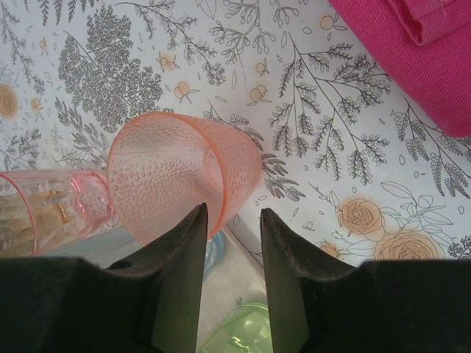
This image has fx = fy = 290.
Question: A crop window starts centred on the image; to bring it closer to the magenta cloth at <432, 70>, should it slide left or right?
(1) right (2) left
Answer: 1

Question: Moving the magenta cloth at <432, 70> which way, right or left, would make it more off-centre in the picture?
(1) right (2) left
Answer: 1

